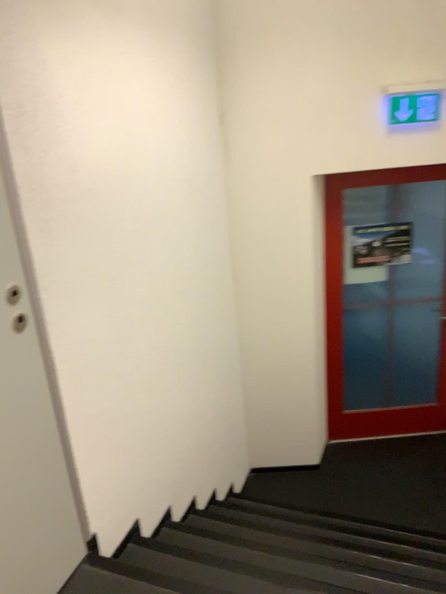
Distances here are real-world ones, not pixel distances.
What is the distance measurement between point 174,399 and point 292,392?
1331 mm

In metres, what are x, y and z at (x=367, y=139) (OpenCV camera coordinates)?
(0.84, -0.88, 2.89)

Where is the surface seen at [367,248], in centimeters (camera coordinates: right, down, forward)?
(100, -29, 343)

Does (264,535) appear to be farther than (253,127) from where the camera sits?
No

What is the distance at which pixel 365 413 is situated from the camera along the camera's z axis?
3.86 metres

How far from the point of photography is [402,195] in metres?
3.34

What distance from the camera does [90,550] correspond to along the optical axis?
174 cm

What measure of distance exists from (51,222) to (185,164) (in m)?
0.96

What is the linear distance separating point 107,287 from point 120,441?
1.97 feet

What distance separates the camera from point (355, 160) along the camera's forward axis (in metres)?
2.92

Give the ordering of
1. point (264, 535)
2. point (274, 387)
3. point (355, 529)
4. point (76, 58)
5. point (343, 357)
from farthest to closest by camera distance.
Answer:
point (343, 357)
point (274, 387)
point (355, 529)
point (264, 535)
point (76, 58)

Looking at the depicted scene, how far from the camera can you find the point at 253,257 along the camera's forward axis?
10.2 ft

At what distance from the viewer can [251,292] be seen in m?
3.17

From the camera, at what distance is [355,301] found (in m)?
3.56

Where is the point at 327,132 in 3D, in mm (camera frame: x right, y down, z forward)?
(607, -912, 2869)

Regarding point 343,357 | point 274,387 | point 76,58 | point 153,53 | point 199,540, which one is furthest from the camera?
point 343,357

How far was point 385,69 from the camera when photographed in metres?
2.77

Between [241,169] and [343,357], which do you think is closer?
[241,169]

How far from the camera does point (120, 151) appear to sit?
1809mm

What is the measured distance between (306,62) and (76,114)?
1.66 m

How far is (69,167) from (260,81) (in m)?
1.60

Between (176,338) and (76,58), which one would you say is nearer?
(76,58)

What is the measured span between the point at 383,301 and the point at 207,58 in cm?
206
